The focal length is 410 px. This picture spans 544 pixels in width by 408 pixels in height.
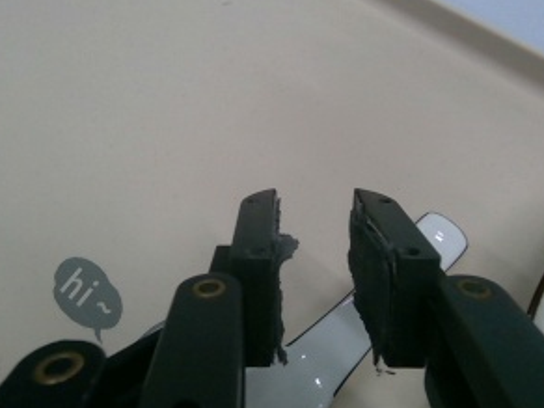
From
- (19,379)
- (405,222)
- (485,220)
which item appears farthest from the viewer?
(485,220)

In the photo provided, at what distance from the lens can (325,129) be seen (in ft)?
0.535

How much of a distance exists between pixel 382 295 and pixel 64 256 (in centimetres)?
12.4

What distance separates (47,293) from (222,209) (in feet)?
0.229

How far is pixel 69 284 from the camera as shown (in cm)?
14.8

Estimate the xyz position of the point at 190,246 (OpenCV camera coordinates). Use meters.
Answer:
(-0.029, 0.016, 0.149)

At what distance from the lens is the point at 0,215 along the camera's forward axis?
0.534 ft

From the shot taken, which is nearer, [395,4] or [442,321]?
[442,321]

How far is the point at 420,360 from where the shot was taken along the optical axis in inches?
3.03

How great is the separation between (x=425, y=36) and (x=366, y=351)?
13.6 cm

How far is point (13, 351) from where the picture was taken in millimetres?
141

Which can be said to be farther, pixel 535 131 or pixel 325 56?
pixel 325 56

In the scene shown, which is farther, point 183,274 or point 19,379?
point 183,274

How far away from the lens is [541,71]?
0.510 ft

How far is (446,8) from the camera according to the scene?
17.0 cm

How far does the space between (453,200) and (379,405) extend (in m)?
0.075

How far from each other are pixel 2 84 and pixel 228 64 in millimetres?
107

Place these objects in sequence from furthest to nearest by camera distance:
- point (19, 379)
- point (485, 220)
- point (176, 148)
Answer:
point (176, 148) > point (485, 220) > point (19, 379)

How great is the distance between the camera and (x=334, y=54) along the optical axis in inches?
6.99

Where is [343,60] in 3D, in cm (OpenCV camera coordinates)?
(3.1, -6.3, 17.6)

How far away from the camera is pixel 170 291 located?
0.143m

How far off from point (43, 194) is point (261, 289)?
127 mm

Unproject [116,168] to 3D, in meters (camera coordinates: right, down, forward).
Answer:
(-0.063, -0.014, 0.166)
